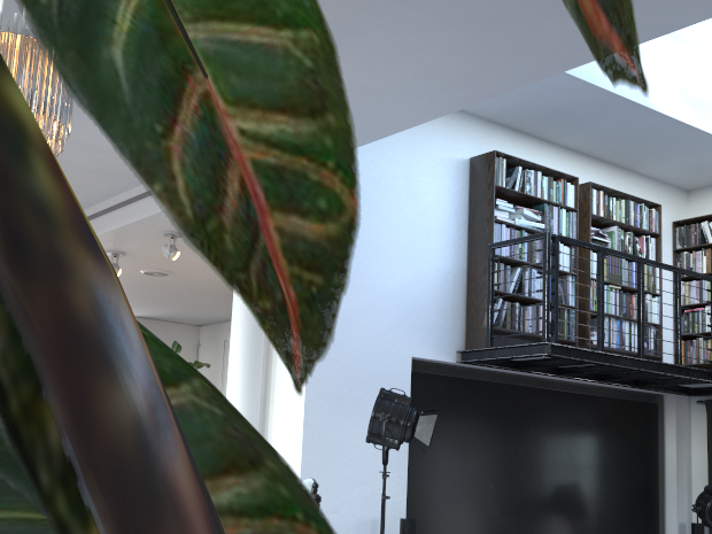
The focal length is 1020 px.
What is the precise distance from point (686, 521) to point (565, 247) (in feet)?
10.2

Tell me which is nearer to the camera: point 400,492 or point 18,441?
point 18,441

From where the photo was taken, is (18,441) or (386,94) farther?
(386,94)

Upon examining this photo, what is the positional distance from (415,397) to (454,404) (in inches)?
16.5

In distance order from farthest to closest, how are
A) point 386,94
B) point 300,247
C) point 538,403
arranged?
1. point 538,403
2. point 386,94
3. point 300,247

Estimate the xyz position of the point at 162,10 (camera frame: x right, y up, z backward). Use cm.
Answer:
(-16, 21, -86)

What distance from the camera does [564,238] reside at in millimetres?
7646

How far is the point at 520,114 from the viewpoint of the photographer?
848 centimetres

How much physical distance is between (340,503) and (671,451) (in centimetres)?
405

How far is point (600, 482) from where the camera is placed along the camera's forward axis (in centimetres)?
911

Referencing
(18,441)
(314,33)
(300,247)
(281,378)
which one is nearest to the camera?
(18,441)

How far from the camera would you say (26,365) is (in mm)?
281

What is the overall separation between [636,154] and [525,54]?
4.03 m

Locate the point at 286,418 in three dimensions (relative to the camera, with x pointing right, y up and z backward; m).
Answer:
(-0.50, -1.08, -7.26)

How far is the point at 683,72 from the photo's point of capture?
28.1 ft

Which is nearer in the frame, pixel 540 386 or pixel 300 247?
pixel 300 247

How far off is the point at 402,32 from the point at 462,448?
3860 millimetres

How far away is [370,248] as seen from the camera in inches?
302

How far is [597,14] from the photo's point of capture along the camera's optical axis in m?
0.57

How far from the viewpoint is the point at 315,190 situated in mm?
875

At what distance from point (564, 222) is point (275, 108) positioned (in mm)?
8051

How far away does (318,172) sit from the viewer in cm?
87

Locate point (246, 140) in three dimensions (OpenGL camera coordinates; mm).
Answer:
(-94, 108, -879)
